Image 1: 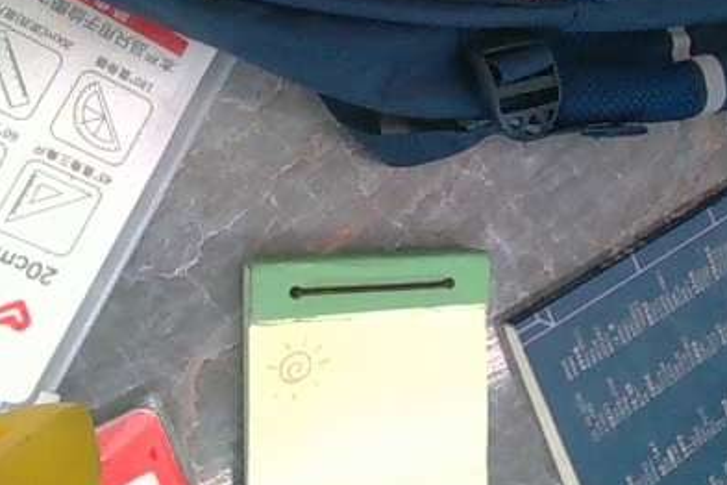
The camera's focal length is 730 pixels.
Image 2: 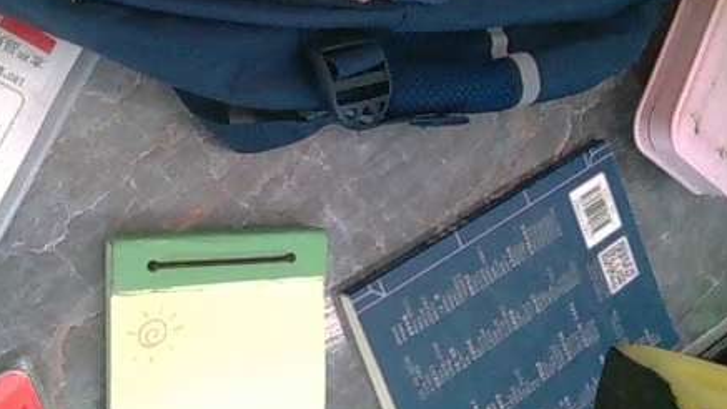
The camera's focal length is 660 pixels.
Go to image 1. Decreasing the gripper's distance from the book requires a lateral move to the right.
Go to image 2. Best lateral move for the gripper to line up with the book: right.
